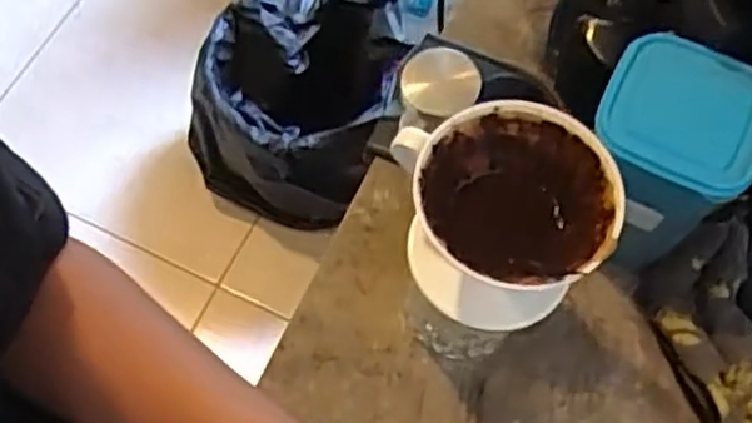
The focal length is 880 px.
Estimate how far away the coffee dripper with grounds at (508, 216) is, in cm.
53.3
